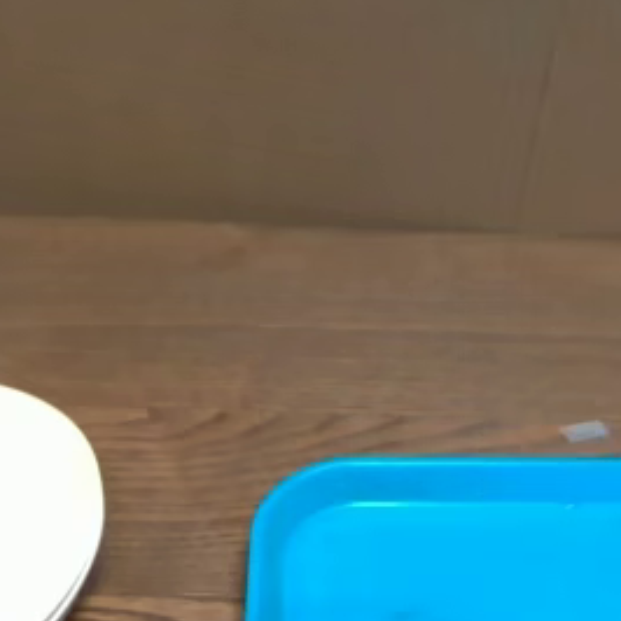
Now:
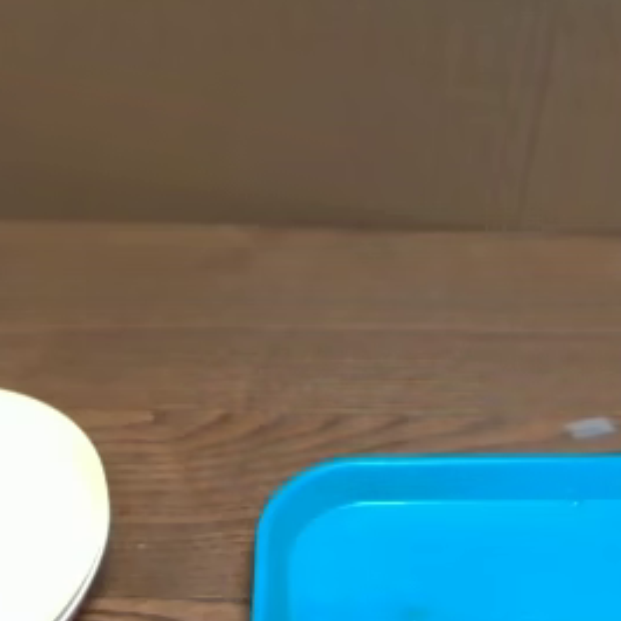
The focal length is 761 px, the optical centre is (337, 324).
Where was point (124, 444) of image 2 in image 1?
[119, 442]
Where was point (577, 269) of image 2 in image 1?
[574, 273]
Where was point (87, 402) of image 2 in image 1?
[82, 399]
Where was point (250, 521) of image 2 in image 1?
[245, 520]
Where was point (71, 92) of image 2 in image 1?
[70, 88]
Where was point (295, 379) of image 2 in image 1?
[291, 378]
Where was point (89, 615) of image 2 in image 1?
[82, 612]
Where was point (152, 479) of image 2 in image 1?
[147, 477]
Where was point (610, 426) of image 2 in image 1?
[604, 429]
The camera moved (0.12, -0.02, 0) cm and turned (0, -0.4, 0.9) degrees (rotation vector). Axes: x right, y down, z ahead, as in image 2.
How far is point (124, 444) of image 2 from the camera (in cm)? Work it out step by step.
Same point in image 1: (119, 442)
Lens distortion: small
Corrected for the turn = (119, 442) rotated by (0, 0.4, -0.9) degrees = (127, 445)
Parallax in x = 127 - 124 = 3 px, too small to triangulate
Estimated depth ≈ 37.4 cm
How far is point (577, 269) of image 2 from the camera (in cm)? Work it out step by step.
Same point in image 1: (574, 273)
Lens distortion: small
Corrected for the turn = (574, 273) rotated by (0, 0.4, -0.9) degrees = (579, 269)
Parallax in x = 579 - 577 = 2 px, too small to triangulate
Estimated depth ≈ 56.5 cm
